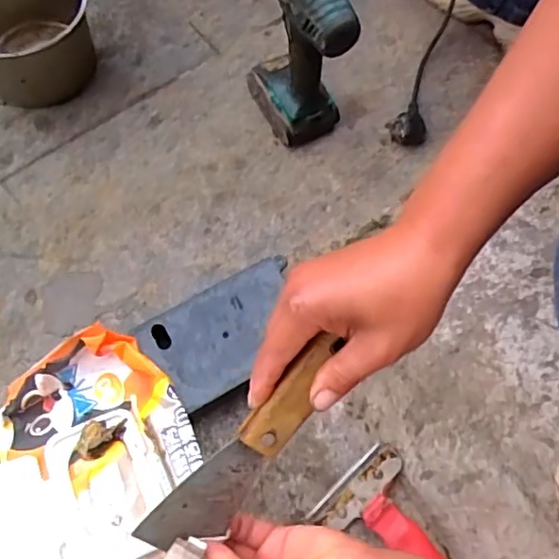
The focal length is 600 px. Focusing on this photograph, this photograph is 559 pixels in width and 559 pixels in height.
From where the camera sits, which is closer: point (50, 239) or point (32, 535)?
point (32, 535)

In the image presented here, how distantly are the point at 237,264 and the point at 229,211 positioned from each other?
68 mm

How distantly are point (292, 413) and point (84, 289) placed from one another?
1.241 ft

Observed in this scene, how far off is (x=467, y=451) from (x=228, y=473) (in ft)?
0.871

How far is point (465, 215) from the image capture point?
290mm

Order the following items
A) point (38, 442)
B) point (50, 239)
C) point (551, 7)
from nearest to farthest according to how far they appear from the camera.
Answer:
1. point (551, 7)
2. point (38, 442)
3. point (50, 239)

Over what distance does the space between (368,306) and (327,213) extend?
1.286 ft

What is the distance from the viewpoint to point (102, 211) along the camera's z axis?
670 millimetres

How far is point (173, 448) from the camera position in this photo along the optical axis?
0.393 m

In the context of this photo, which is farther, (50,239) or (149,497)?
(50,239)

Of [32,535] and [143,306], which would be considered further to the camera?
[143,306]

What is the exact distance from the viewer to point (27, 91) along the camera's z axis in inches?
27.25

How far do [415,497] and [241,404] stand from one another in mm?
185

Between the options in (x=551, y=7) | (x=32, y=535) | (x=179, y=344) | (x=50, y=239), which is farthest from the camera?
(x=50, y=239)

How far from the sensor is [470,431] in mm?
532

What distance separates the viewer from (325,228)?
0.672 metres

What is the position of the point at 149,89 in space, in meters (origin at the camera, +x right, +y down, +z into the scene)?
(-0.165, -0.242, 0.741)

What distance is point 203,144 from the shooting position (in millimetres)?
711

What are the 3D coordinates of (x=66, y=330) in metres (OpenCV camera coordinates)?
(-0.227, 0.054, 0.631)

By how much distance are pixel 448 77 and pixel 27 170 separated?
537 millimetres

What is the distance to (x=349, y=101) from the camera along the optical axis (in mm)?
739

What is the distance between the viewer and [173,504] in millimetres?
356

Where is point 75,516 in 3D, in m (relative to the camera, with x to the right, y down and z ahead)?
(-0.132, 0.154, 0.389)
